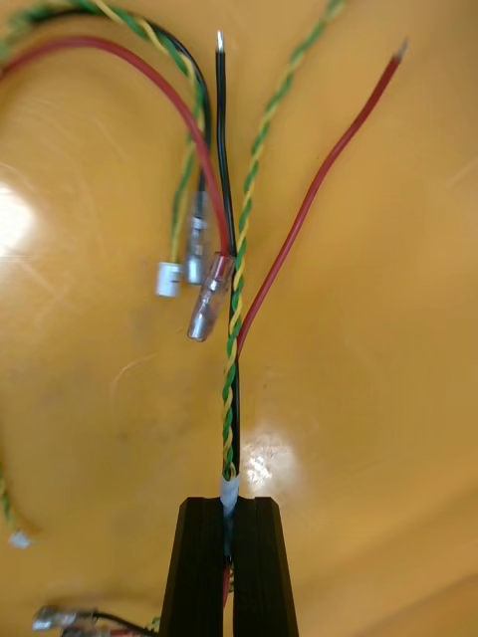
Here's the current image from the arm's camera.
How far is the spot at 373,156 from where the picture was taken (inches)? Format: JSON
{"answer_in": 3.6}
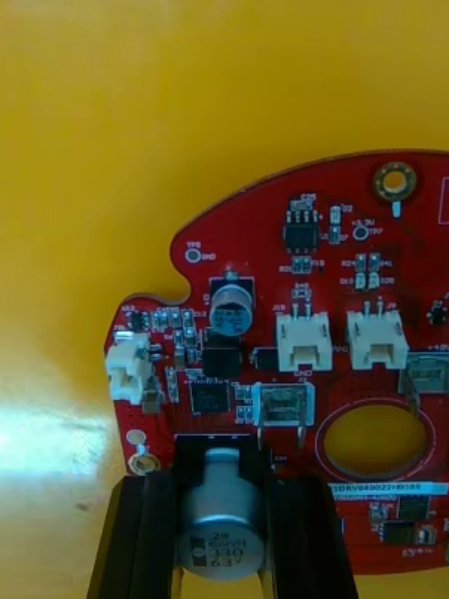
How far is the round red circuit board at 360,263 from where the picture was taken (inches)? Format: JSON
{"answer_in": 3.5}
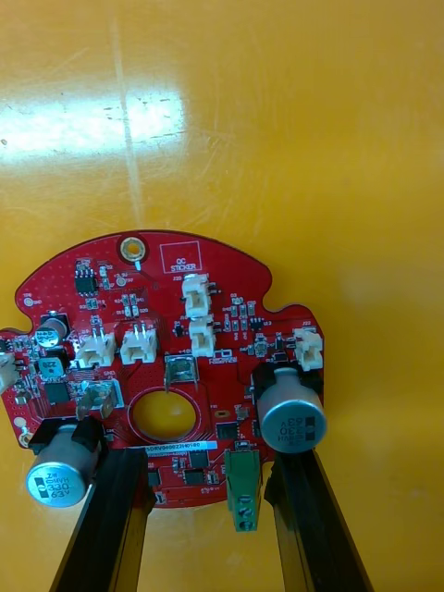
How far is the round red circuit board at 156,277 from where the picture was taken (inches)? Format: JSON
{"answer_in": 3.7}
